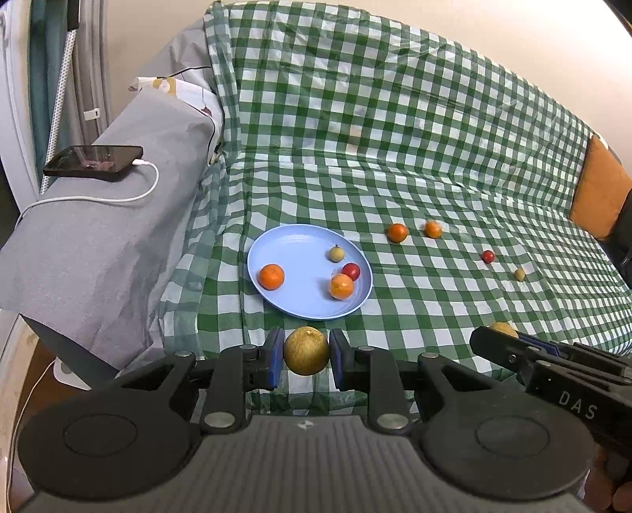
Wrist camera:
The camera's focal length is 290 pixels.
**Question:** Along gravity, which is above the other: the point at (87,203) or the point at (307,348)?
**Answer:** the point at (307,348)

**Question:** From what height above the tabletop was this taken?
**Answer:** 35.1 cm

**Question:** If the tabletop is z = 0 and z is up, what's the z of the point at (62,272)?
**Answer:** 15.1 cm

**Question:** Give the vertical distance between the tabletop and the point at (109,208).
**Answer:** 15.0 cm

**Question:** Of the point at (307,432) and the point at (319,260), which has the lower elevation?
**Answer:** the point at (319,260)

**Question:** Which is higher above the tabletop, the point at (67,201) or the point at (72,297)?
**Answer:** the point at (67,201)

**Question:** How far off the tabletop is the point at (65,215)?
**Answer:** 16.3 cm

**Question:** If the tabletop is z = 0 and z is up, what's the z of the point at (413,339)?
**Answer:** 0.0 cm

